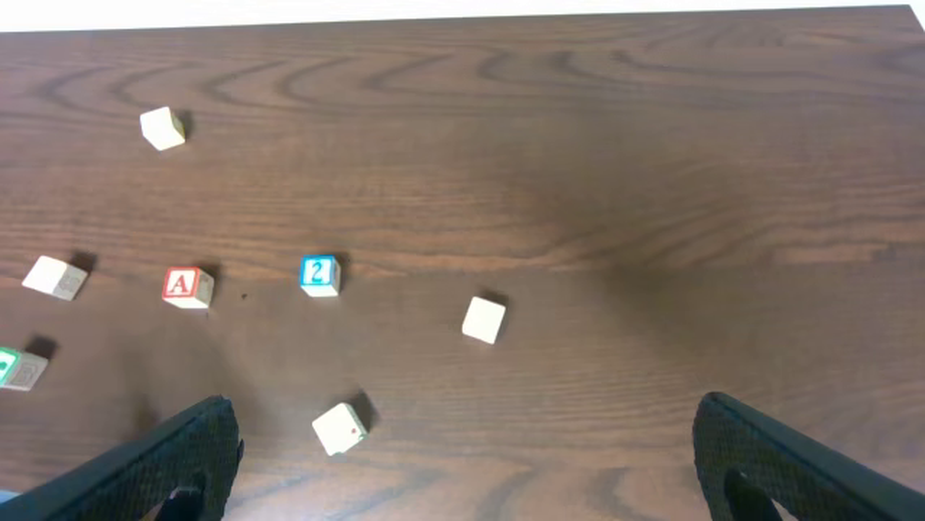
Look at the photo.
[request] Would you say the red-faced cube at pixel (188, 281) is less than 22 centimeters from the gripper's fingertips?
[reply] No.
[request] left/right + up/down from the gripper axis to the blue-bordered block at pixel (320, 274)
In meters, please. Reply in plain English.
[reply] To line the gripper up with the blue-bordered block at pixel (320, 274) in its own frame, it should move 0.130 meters to the left and 0.122 meters down.
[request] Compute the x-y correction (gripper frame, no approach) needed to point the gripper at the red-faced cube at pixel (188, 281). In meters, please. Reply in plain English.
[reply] Aligning the claw with the red-faced cube at pixel (188, 281) in the end effector's frame takes 0.253 meters to the left and 0.128 meters down.
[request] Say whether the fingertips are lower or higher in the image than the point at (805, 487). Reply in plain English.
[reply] The fingertips are higher in the image.
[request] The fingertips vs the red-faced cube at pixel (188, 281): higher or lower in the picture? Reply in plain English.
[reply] In the picture, the fingertips appear lower than the red-faced cube at pixel (188, 281).
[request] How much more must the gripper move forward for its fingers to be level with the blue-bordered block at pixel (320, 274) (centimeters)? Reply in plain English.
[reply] Moving straight along its axis, the tool tip reaches the level of the blue-bordered block at pixel (320, 274) after 31.5 centimeters.
